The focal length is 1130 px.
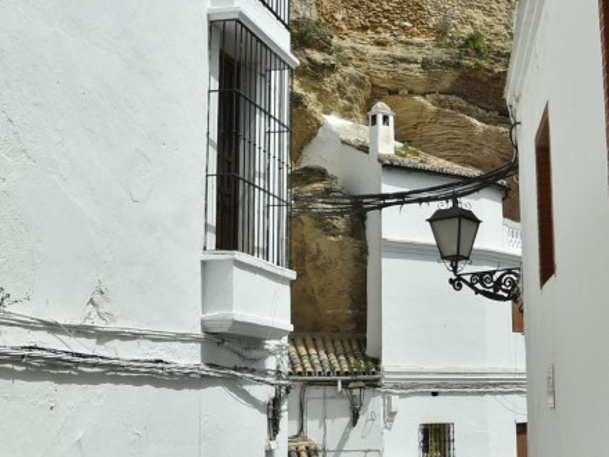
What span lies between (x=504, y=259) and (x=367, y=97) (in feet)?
21.2

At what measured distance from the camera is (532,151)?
7890 millimetres

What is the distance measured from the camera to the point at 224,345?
26.0 feet

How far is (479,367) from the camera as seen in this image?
19.4 m

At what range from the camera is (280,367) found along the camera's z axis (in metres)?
9.17

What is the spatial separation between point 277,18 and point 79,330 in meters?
3.63

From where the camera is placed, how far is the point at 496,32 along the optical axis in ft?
93.8

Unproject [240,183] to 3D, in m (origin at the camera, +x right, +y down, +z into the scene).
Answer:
(-0.47, -0.34, 8.51)

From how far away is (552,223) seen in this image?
6.80 metres

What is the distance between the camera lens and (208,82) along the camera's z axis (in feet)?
26.1

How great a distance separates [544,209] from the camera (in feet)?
24.6

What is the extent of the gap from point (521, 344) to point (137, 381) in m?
14.2

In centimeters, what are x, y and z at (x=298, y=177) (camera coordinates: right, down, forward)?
(-11, -94, 2104)

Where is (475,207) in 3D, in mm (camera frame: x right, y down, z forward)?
(3023, -377, 19865)

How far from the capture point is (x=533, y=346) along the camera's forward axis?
8660mm
